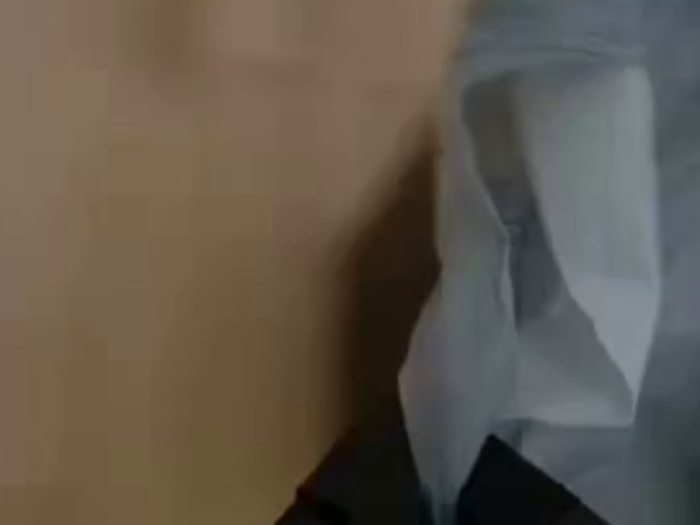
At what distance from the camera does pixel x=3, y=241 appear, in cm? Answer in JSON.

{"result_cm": 33.9}

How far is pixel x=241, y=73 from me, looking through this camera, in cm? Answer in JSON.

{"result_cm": 40.4}

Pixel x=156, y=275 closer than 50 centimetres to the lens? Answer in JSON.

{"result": true}

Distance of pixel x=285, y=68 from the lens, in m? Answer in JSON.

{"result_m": 0.414}

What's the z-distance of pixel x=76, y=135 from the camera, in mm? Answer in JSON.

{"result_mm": 363}

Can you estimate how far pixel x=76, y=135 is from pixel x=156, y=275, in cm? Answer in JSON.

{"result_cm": 7.0}

